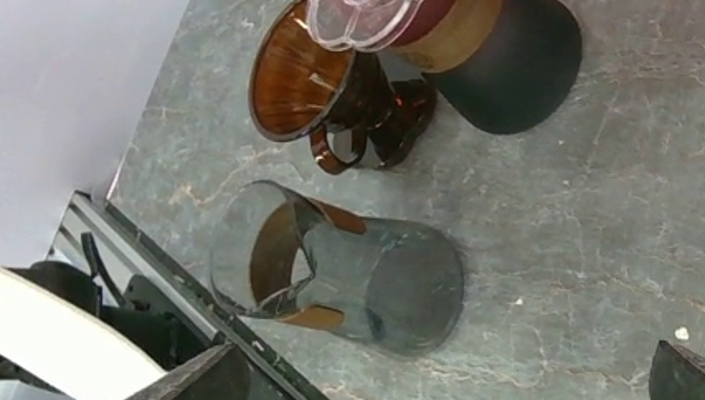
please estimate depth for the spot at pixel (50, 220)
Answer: 869 millimetres
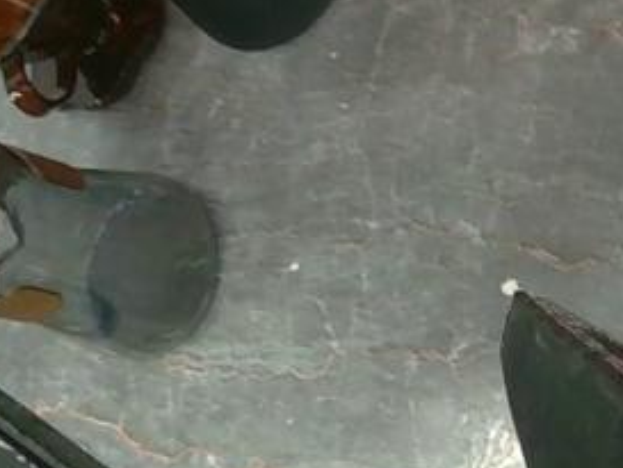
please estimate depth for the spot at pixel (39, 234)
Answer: 372 millimetres
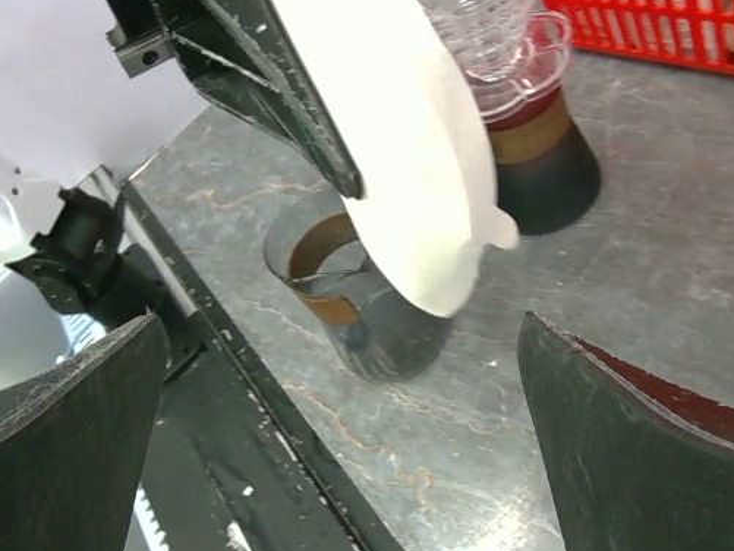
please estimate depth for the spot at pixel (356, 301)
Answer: 392 millimetres
